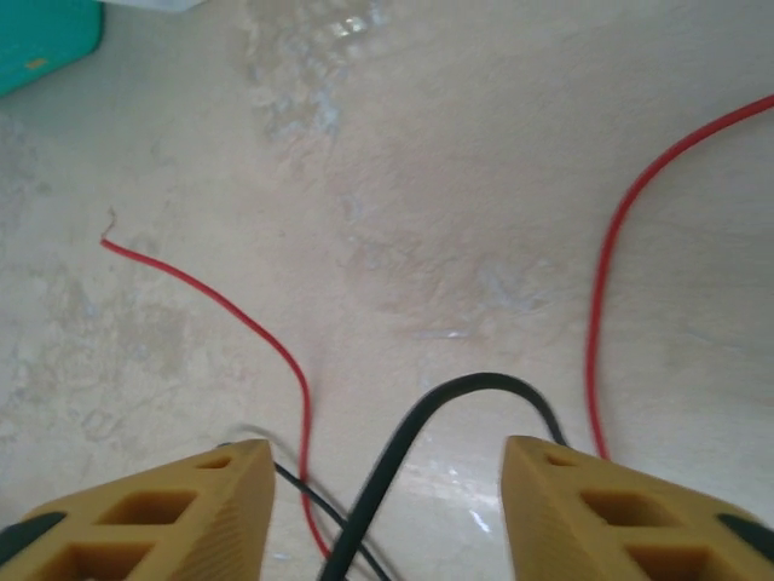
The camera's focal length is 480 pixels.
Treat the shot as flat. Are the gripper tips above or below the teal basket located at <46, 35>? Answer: below
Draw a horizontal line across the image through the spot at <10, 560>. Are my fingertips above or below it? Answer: above
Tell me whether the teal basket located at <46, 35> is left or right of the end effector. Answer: left
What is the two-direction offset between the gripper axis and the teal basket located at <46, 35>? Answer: 7.8 in left, 3.1 in up
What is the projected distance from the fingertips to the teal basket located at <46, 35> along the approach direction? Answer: 9.3 in
